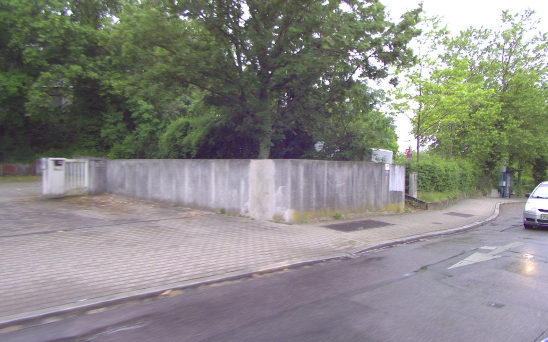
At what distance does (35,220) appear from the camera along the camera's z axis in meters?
7.83

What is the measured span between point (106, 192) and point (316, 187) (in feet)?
24.2

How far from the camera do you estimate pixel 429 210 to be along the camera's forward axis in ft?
44.8

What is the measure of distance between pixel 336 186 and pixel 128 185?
696 cm

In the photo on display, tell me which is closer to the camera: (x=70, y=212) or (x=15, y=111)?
(x=70, y=212)

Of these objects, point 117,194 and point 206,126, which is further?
point 206,126

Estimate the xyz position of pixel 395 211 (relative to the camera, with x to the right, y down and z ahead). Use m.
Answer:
(4.51, 1.45, 12.75)

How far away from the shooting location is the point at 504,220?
1272cm

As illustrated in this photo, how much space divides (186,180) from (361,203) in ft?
18.9

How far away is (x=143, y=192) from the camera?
1143 centimetres

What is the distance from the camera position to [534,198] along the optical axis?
36.6 feet

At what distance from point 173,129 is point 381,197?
13.1m

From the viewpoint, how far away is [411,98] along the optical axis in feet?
63.6

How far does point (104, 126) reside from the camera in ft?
85.2

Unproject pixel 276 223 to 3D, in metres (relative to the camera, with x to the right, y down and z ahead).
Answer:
(0.07, 1.35, 9.22)

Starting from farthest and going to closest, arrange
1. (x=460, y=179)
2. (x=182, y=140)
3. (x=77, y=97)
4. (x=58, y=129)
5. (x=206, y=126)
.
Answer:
(x=58, y=129)
(x=77, y=97)
(x=460, y=179)
(x=182, y=140)
(x=206, y=126)

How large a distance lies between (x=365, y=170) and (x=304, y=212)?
3108 mm

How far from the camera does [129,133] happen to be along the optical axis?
93.6 feet

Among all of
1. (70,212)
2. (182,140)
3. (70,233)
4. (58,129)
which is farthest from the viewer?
(58,129)

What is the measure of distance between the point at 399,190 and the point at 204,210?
7.30 meters

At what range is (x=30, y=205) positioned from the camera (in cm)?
902

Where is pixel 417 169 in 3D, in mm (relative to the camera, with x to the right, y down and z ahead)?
(6723, -56, 16142)

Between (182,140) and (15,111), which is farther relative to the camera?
(15,111)
